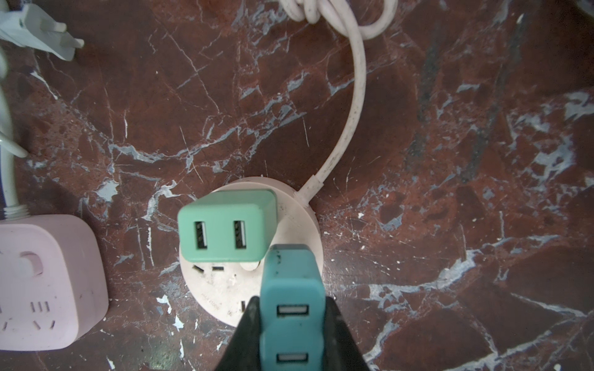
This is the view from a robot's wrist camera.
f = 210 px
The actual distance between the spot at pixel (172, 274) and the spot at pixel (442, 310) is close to 22.7 centimeters.
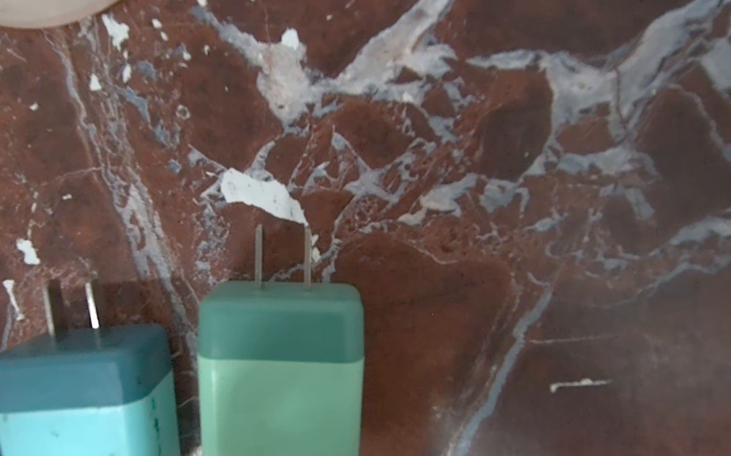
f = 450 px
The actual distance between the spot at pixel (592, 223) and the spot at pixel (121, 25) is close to 14.5 centimeters.
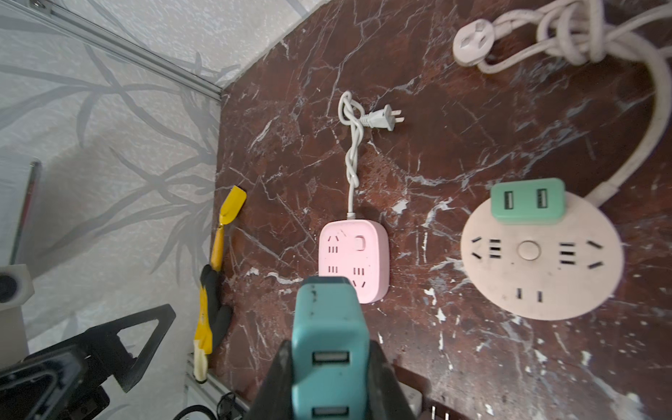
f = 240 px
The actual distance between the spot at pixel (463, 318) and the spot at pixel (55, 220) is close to 76.6 centimeters.
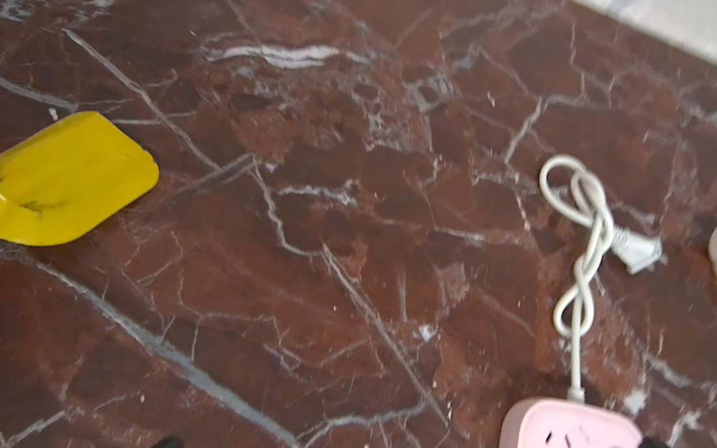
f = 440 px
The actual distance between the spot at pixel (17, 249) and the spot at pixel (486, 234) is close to 30.4 centimeters.
